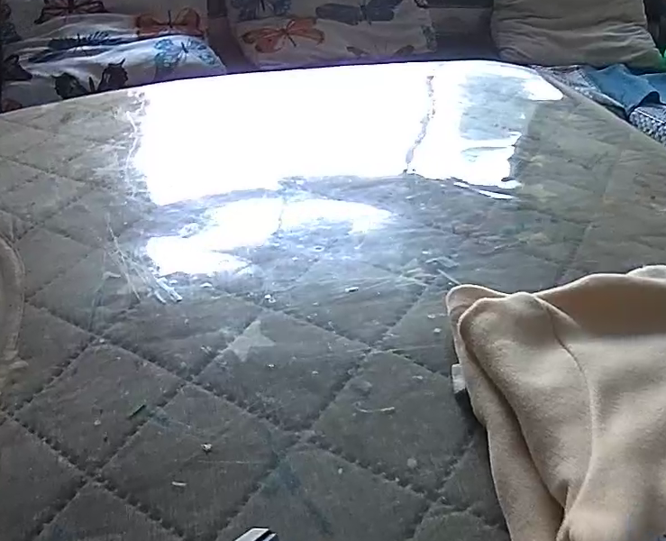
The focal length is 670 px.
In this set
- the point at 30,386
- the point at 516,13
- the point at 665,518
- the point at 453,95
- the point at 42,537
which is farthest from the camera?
the point at 516,13

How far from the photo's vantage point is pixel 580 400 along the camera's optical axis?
21.1 centimetres

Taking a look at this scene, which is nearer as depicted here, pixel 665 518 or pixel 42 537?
pixel 665 518

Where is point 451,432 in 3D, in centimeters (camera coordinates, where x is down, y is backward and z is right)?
(5.8, -23.3, 4.2)

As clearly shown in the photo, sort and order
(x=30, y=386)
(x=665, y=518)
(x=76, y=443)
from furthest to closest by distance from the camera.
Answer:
(x=30, y=386) → (x=76, y=443) → (x=665, y=518)

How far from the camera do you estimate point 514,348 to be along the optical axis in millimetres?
239

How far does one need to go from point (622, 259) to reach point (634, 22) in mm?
2126

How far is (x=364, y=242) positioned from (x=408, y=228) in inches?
1.11

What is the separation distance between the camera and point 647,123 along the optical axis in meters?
1.621

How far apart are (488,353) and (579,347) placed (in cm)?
3.7

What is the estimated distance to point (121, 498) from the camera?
209mm

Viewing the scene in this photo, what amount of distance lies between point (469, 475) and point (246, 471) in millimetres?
76

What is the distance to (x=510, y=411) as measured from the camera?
223 mm

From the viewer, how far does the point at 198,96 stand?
55.0 cm

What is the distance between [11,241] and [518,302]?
276 millimetres

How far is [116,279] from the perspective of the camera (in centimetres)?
31.7

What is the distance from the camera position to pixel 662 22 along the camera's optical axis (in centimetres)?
217.7

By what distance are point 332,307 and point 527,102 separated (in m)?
0.349

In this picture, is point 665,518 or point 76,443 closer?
point 665,518

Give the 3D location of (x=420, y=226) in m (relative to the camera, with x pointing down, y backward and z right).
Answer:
(-0.023, -0.358, 0.046)

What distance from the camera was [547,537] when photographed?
17.7cm

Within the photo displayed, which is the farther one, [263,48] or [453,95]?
[263,48]

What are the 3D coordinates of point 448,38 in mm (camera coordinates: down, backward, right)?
(-762, -2078, 343)
